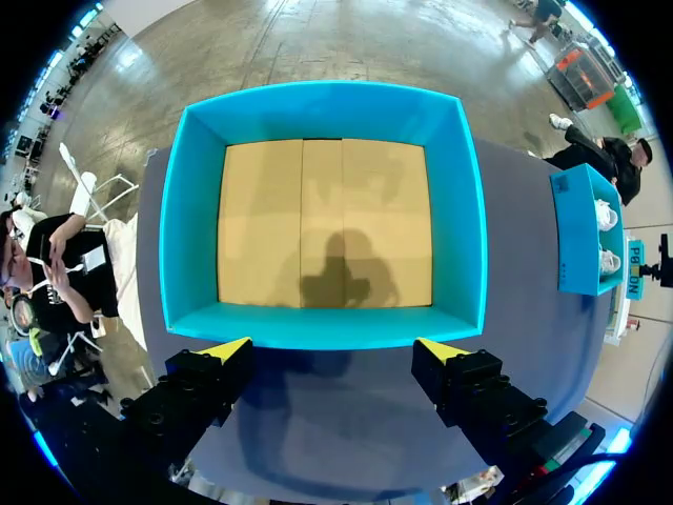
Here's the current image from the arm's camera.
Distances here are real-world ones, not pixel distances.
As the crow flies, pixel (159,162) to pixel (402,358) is 62.8 centimeters.
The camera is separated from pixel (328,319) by 28.2 centimeters.
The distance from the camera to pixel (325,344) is 20.3 centimeters.
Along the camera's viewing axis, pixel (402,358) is 34.3 centimeters out.
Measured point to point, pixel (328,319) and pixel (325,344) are 7.9 centimeters apart.
